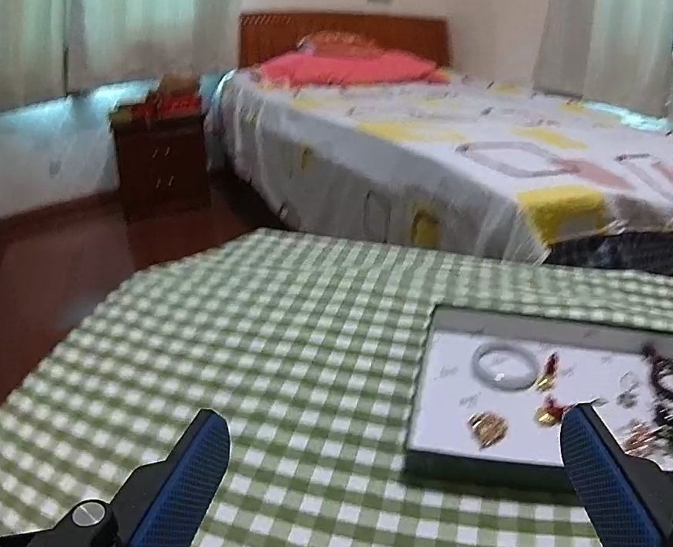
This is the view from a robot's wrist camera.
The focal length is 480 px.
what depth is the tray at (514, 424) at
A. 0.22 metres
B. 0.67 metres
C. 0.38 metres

C. 0.38 metres

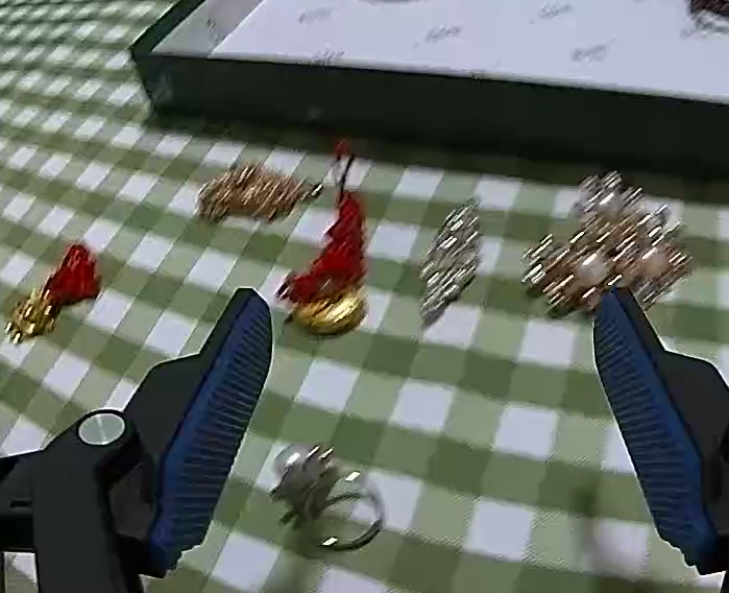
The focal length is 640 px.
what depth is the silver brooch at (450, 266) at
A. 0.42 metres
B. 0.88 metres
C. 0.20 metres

C. 0.20 metres

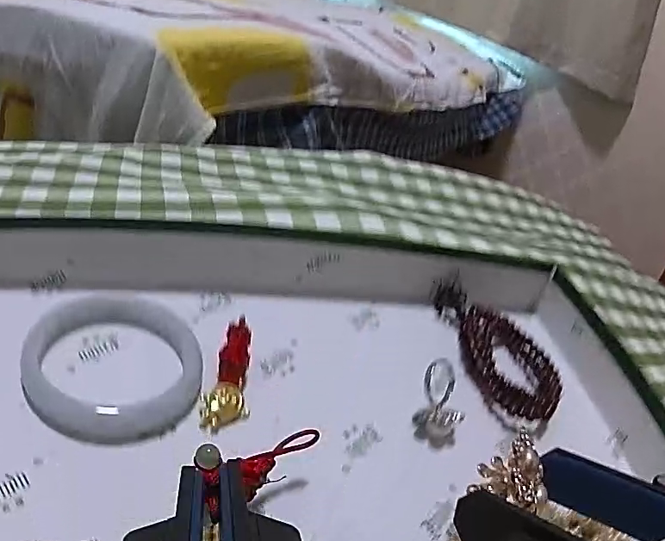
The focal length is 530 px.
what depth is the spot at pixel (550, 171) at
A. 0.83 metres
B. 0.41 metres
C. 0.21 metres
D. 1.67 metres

D. 1.67 metres

